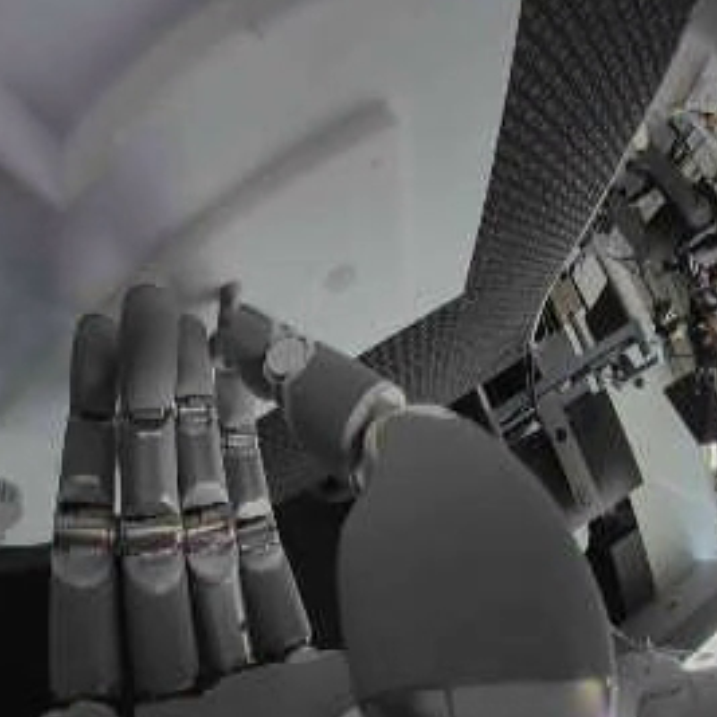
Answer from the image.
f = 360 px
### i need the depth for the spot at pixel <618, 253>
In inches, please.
97.7 inches

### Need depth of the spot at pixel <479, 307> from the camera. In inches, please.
12.1 inches

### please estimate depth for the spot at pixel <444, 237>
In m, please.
0.185 meters

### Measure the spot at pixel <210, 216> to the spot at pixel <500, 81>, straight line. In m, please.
0.108 meters

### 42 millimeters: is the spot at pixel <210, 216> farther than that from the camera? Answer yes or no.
Yes

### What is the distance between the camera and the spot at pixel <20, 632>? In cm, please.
21.6 centimeters

